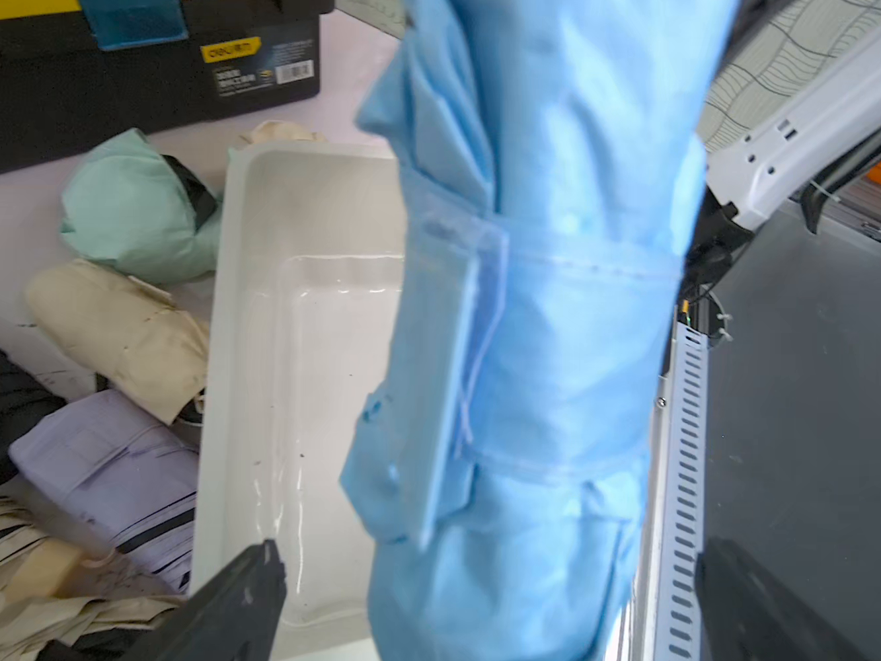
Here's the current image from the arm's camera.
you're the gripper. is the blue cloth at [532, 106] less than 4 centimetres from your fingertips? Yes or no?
no

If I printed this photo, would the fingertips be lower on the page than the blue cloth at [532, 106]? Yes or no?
yes

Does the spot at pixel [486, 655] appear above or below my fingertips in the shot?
below

